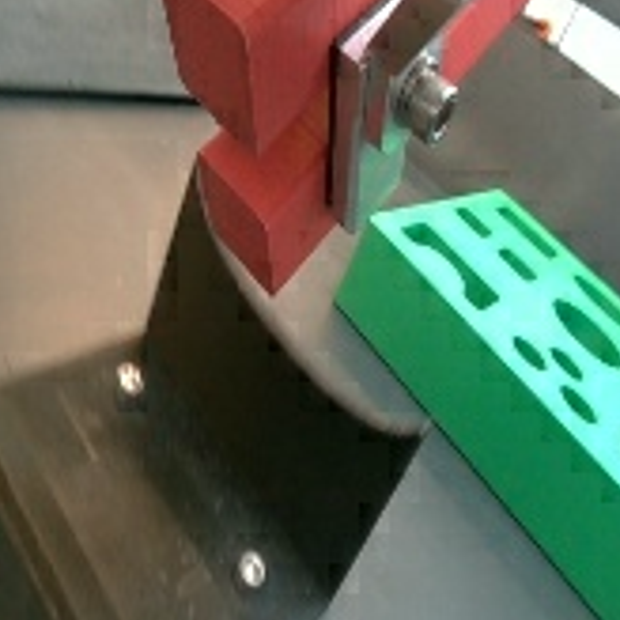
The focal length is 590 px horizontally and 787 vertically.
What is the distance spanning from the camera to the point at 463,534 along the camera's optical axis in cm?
29.8

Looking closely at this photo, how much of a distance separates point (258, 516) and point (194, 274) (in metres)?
0.08

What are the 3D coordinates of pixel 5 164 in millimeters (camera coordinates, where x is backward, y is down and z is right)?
(-305, -58, -163)

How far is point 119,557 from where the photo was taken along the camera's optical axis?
0.641 feet

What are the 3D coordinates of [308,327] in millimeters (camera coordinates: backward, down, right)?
(-348, 7, -1)

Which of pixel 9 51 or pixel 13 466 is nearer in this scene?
pixel 13 466

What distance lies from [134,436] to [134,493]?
20mm

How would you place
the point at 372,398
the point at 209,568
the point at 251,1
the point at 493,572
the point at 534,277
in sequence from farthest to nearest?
the point at 534,277
the point at 372,398
the point at 493,572
the point at 209,568
the point at 251,1

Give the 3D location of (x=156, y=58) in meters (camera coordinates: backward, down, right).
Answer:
(-0.432, -0.142, -0.116)

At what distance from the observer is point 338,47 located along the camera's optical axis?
114 mm

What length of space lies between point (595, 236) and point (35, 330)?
49.0 centimetres

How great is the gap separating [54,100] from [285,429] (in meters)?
0.25

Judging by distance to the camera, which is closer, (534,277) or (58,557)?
(58,557)

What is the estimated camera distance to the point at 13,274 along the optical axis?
0.26 metres

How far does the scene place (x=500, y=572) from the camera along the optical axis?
11.57 inches

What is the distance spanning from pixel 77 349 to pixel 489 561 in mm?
208

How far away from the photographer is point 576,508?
305mm

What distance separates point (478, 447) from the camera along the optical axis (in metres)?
0.33

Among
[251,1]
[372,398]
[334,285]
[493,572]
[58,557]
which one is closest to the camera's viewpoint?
[251,1]

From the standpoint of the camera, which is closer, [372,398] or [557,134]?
[372,398]

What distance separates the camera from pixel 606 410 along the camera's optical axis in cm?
33.7

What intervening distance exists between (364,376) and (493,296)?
0.10m

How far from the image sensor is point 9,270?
0.26m
